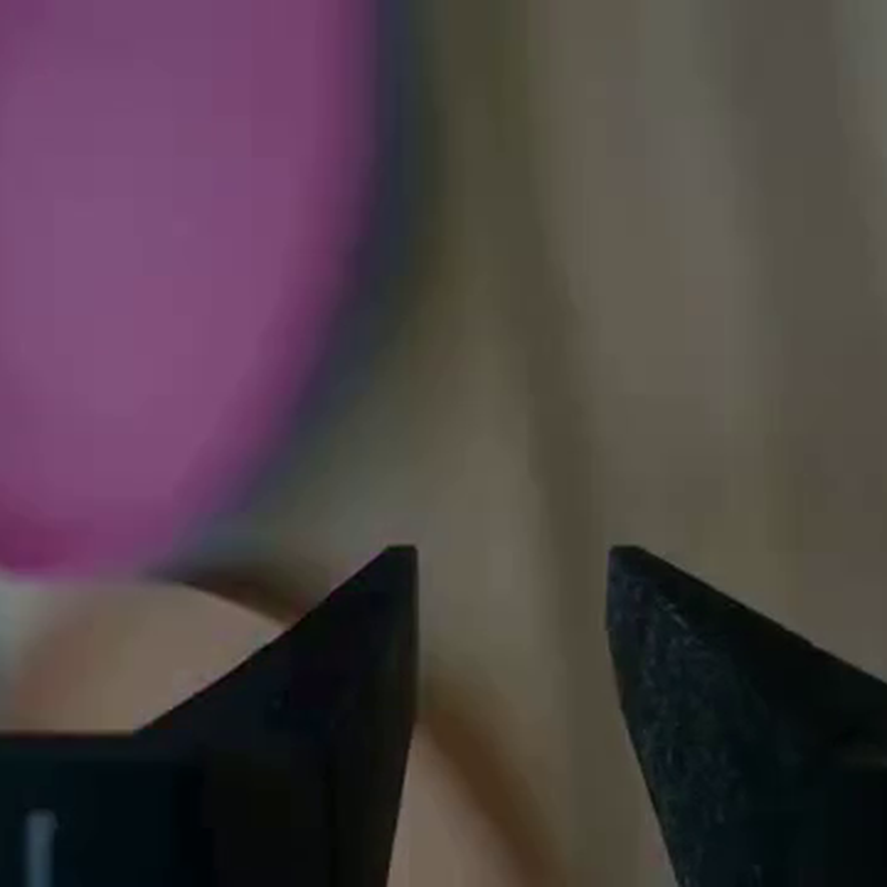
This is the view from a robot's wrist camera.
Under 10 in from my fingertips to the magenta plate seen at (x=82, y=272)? Yep
